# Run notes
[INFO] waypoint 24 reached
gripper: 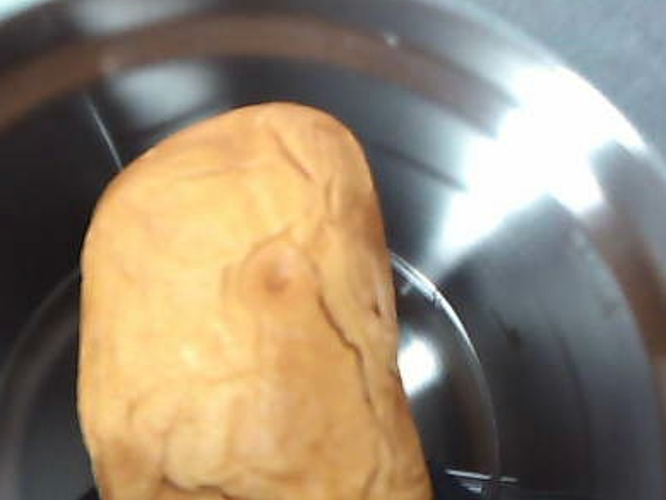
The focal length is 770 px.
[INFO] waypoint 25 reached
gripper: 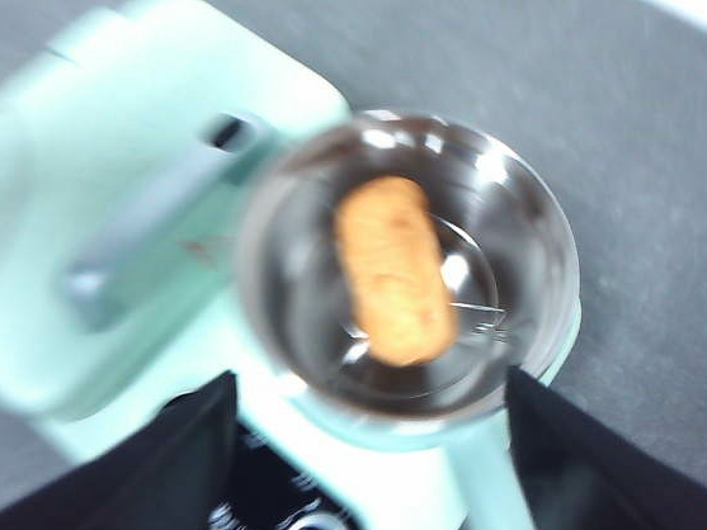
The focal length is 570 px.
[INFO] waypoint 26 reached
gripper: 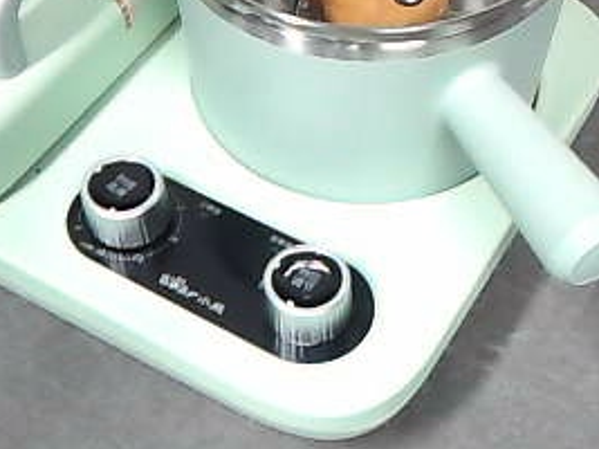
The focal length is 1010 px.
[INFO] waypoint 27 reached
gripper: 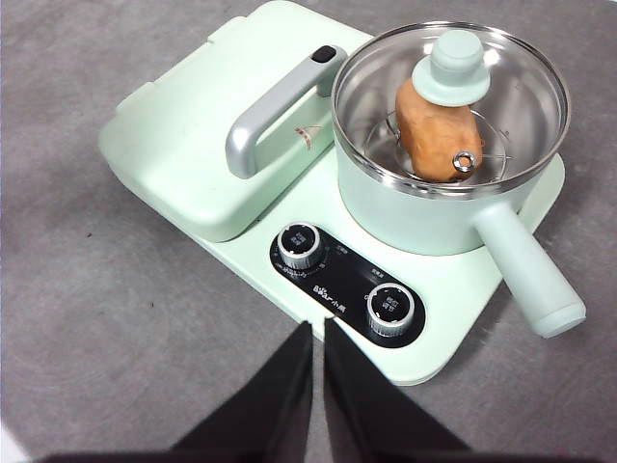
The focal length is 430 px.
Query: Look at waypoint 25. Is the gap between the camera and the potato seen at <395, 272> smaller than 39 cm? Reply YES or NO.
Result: YES
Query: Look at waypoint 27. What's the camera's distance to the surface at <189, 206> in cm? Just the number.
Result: 34
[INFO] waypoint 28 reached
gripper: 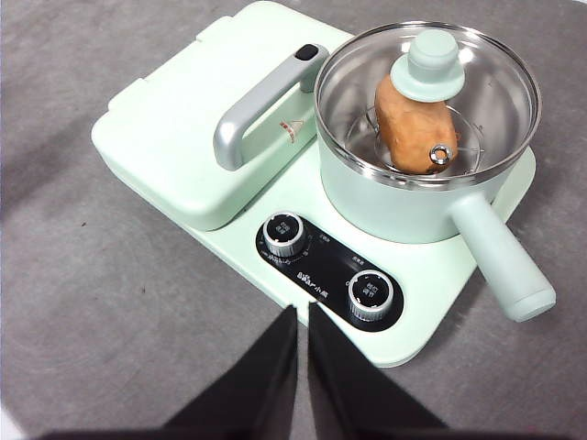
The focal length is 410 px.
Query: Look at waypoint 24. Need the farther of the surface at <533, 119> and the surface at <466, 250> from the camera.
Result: surface at <466, 250>
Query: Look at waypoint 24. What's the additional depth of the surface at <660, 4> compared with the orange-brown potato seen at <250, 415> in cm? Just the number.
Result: 23
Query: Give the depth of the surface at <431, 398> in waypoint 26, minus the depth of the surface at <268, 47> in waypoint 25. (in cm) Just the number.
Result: 6
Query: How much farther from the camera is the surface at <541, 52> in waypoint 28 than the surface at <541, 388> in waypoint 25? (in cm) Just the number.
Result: 41
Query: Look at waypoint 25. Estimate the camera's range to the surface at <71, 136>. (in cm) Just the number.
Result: 34
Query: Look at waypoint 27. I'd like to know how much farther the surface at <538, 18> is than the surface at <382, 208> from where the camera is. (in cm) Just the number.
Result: 25
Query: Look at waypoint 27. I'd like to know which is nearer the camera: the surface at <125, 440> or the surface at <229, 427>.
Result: surface at <229, 427>
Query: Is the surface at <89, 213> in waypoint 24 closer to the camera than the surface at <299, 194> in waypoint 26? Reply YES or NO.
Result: YES
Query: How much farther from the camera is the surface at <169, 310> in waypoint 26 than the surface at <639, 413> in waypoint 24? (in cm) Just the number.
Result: 26
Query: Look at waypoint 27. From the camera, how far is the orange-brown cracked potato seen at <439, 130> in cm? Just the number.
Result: 30
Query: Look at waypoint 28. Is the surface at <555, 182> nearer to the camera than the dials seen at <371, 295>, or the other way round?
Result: dials seen at <371, 295>
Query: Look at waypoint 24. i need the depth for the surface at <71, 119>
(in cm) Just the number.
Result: 14
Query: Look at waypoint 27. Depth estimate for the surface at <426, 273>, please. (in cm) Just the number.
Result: 33
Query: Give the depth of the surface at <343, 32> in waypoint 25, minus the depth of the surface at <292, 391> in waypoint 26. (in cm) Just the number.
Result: 12
